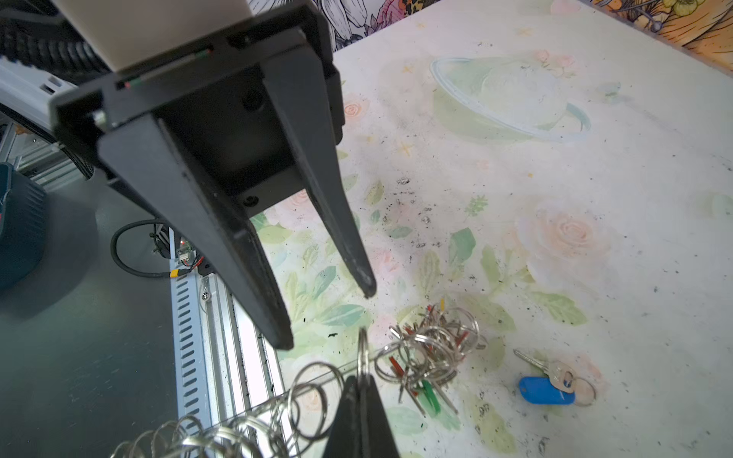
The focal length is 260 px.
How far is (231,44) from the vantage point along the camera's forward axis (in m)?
0.10

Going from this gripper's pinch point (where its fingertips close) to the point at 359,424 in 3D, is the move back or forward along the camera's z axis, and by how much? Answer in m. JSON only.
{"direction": "back", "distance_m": 0.025}

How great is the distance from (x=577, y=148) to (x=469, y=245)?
0.676 feet

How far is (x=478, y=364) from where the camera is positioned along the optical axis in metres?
0.27

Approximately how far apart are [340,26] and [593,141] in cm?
53.2

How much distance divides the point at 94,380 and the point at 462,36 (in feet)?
2.60

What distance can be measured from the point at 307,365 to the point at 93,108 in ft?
0.91

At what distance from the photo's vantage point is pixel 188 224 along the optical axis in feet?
0.26

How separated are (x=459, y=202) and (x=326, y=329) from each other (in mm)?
235

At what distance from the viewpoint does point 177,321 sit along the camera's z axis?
0.36 metres

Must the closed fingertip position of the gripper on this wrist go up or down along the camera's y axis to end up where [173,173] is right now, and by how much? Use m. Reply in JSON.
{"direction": "up", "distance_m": 0.071}

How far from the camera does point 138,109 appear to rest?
3.27 inches

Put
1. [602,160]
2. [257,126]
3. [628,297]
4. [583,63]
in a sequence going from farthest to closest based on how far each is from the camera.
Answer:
1. [583,63]
2. [602,160]
3. [628,297]
4. [257,126]

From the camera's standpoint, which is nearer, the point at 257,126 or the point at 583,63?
the point at 257,126

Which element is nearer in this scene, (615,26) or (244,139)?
(244,139)

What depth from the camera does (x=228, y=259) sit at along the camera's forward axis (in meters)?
0.08

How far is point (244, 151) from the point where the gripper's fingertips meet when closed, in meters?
0.10

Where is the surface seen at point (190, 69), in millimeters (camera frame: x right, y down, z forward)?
(-58, -56, 89)

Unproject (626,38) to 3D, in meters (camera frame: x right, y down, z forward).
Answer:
(0.434, -0.311, 0.419)

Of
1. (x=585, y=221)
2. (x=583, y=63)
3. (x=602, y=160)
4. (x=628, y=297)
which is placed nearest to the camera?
(x=628, y=297)

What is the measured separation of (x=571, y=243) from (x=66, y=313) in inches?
28.23

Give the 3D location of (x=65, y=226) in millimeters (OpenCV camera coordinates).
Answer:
(-551, -30, 482)

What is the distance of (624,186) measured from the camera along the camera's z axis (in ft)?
1.05

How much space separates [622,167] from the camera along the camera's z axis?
12.97 inches

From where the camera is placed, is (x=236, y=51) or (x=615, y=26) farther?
(x=615, y=26)

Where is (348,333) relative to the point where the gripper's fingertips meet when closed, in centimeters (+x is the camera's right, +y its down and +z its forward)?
(-1.2, 5.1, 21.2)

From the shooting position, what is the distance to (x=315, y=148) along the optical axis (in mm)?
88
